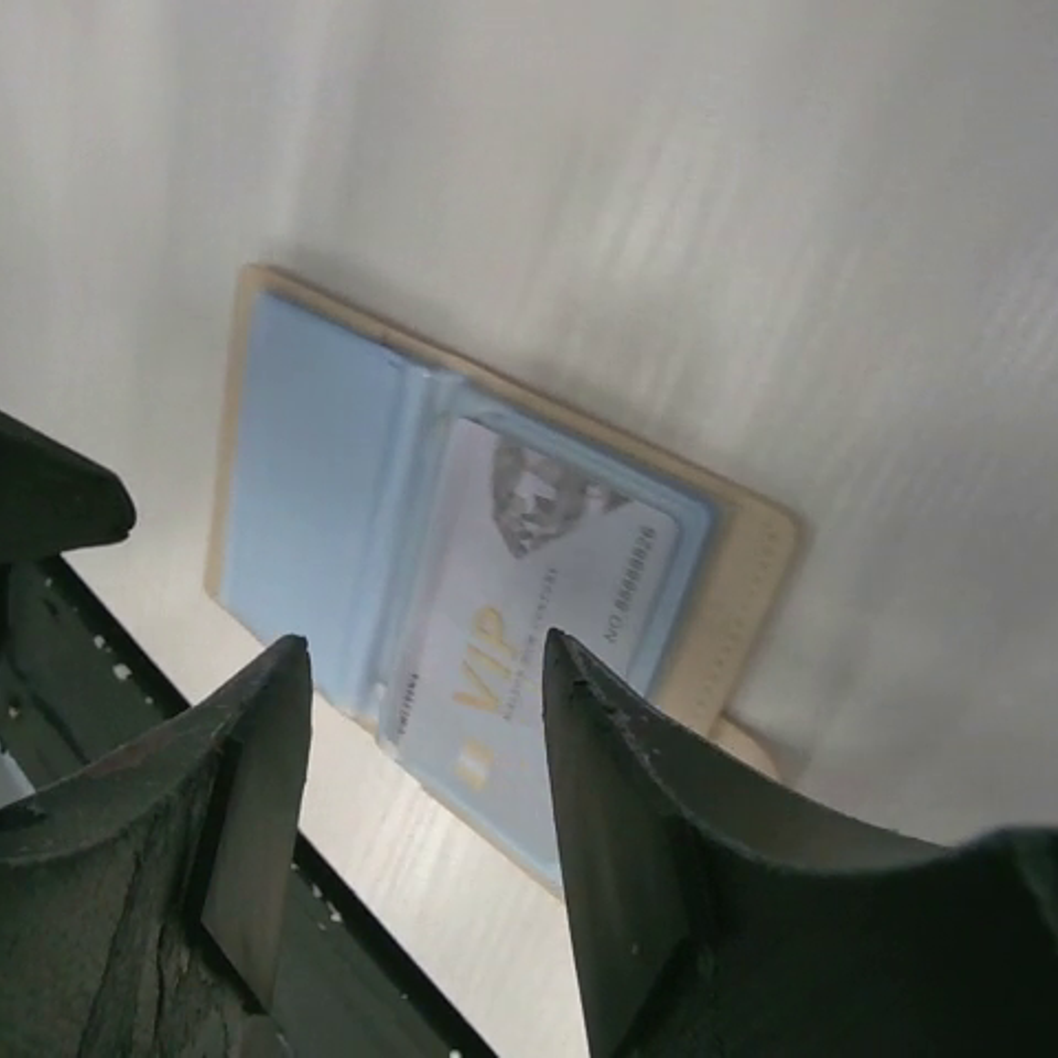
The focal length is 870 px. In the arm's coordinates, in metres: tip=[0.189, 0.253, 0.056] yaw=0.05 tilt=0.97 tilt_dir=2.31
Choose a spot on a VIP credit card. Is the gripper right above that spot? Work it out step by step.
VIP credit card: pixel (541, 549)
Spot straight below the gripper: (560, 610)
Offset right in the image ≈ -0.005 m
Offset up in the image ≈ 0.011 m
Image right, in the arm's axes = (cos(yaw), sin(yaw)) = (cos(0.05), sin(0.05)) = (0.999, 0.050)
Image up, in the arm's axes = (-sin(yaw), cos(yaw)) = (-0.050, 0.999)
Move = offset right × image right + offset up × image up = -0.005 × (0.999, 0.050) + 0.011 × (-0.050, 0.999) = (-0.006, 0.011) m
Target = tip + move = (0.189, 0.253) + (-0.006, 0.011) = (0.183, 0.264) m
Length of the move = √((-0.006)² + 0.011²) = 0.013 m
Lined up (within 0.02 m)? 0.013 < 0.02, so yes
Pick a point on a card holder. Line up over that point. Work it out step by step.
Card holder: pixel (422, 512)
Spot straight below the gripper: (560, 610)
Offset right in the image ≈ -0.039 m
Offset up in the image ≈ 0.016 m
Image right, in the arm's axes = (cos(yaw), sin(yaw)) = (cos(0.05), sin(0.05)) = (0.999, 0.050)
Image up, in the arm's axes = (-sin(yaw), cos(yaw)) = (-0.050, 0.999)
Move = offset right × image right + offset up × image up = -0.039 × (0.999, 0.050) + 0.016 × (-0.050, 0.999) = (-0.040, 0.014) m
Target = tip + move = (0.189, 0.253) + (-0.040, 0.014) = (0.149, 0.267) m
Length of the move = √((-0.040)² + 0.014²) = 0.042 m
Already lined up (within 0.02 m)? 0.042 ≥ 0.02, so no
